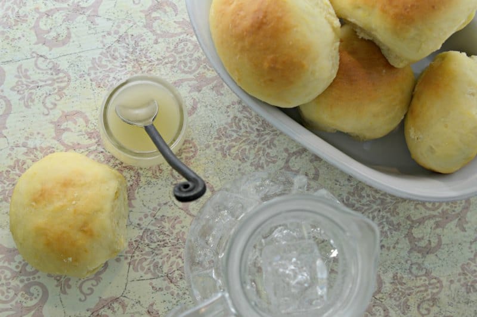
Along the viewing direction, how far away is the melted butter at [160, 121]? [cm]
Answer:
Depth: 48.5 centimetres.
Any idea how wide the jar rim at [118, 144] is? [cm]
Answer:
My estimate is 5.4 centimetres.
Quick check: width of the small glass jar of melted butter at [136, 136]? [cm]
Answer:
5.6 centimetres wide.
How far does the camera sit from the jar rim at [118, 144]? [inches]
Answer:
It's roughly 18.7 inches from the lens.
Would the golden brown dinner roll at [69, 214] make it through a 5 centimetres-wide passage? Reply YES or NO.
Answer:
NO
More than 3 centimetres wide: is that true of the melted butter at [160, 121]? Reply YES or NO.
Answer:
YES
